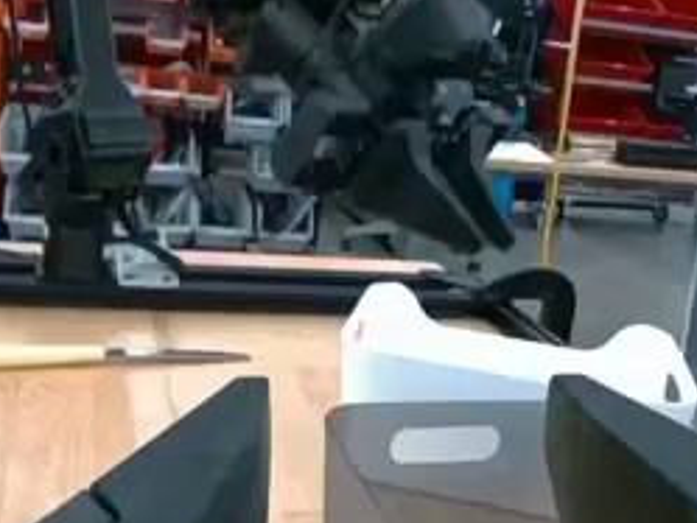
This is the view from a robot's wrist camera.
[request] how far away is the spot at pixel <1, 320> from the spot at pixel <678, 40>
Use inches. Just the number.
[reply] 144.1
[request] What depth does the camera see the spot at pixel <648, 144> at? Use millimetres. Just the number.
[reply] 2796
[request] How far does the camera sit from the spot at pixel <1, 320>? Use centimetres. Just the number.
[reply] 66.5
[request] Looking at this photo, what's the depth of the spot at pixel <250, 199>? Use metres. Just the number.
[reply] 2.453
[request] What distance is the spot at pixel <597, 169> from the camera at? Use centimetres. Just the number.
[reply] 260.6
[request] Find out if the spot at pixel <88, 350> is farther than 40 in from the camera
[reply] Nope
